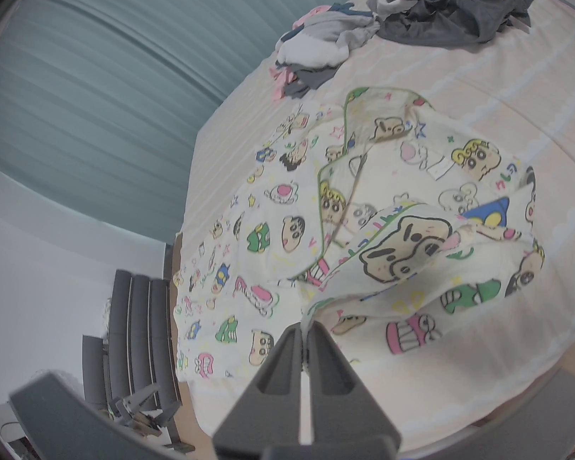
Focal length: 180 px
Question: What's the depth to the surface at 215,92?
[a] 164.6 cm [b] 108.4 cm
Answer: [b] 108.4 cm

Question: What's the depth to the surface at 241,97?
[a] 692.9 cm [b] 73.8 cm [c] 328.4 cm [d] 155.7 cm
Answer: [b] 73.8 cm

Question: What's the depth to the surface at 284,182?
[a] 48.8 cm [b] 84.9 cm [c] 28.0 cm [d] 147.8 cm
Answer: [c] 28.0 cm

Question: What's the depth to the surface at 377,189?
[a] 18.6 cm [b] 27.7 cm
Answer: [a] 18.6 cm

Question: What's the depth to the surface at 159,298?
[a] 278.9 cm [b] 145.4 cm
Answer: [b] 145.4 cm

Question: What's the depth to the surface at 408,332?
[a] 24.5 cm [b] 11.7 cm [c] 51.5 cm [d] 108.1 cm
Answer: [b] 11.7 cm

